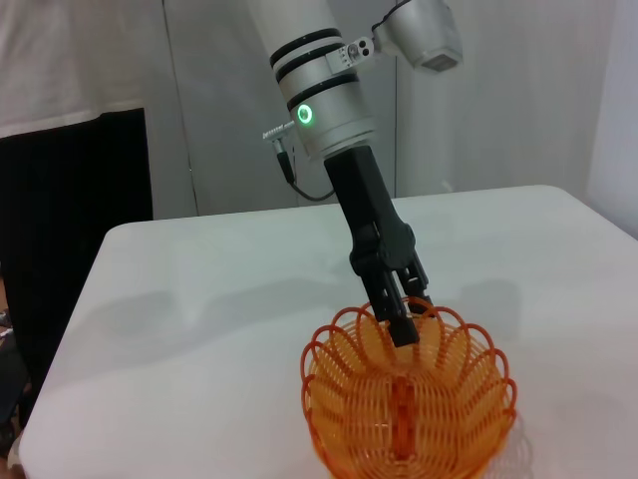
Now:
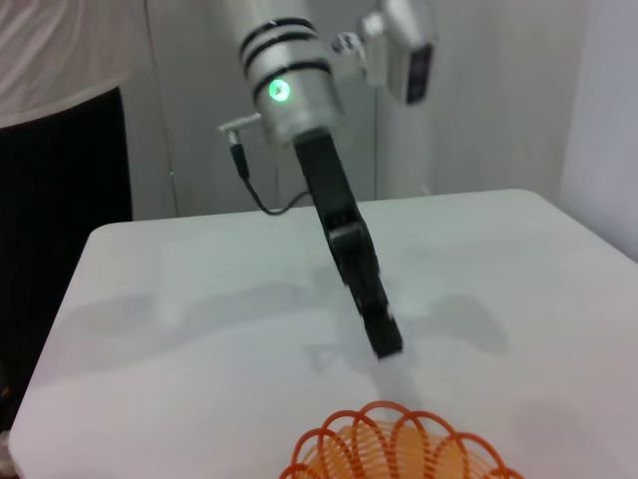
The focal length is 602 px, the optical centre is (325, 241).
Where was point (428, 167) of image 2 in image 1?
[449, 162]
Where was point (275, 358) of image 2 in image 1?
[294, 361]
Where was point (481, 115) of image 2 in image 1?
[505, 109]
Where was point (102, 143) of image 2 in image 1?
[121, 140]
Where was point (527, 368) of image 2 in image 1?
[556, 373]
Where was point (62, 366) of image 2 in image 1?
[78, 368]
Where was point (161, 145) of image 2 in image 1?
[181, 142]
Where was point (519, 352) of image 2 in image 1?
[548, 356]
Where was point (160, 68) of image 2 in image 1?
[180, 65]
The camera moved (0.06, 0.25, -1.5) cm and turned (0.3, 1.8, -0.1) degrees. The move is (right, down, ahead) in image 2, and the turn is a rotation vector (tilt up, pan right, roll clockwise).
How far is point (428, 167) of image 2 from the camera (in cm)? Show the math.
Same point in image 1: (449, 162)
Lens distortion: small
With the camera's turn undone = (449, 162) rotated by (-0.3, -1.8, 0.1) degrees = (429, 166)
Shift in x = 429 − 428 = 1 px, too small to triangulate
Depth by eye ≈ 177.9 cm
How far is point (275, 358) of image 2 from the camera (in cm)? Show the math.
Same point in image 1: (294, 361)
Lens distortion: small
With the camera's turn undone = (294, 361) rotated by (-0.3, -1.8, 0.1) degrees = (275, 364)
Shift in y = 364 − 358 = 6 px, too small to triangulate
Depth by eye ≈ 52.1 cm
